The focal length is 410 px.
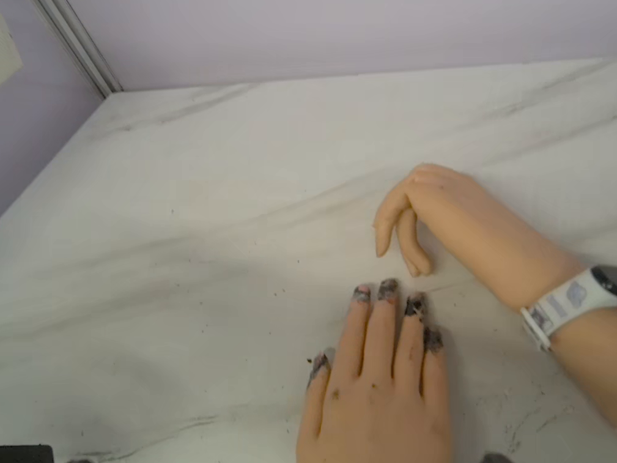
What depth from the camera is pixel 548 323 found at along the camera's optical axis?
20.8cm

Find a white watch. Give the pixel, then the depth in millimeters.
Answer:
(589, 300), 198 millimeters

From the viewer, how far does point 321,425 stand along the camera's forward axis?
9.19 inches

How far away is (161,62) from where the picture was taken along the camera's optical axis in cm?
64.8

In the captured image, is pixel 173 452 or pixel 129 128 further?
pixel 129 128

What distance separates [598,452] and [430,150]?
247mm

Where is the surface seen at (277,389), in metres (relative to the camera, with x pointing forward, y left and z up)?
(0.285, 0.022, -0.104)

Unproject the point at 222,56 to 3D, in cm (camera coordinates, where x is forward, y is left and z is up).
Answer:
(59.6, 12.6, 23.5)

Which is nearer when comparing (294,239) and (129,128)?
(294,239)

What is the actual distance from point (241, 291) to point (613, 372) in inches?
9.76

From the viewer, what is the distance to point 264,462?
257 millimetres

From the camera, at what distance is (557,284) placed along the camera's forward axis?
0.221m

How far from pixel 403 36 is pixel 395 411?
39.6 cm

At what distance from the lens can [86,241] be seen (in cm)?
45.3

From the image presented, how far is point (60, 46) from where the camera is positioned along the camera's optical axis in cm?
65.3

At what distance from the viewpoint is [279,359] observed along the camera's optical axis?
11.75 inches

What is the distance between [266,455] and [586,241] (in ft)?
0.829

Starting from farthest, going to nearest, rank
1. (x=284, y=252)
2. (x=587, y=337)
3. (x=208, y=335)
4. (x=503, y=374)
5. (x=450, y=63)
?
(x=450, y=63) > (x=284, y=252) > (x=208, y=335) > (x=503, y=374) > (x=587, y=337)
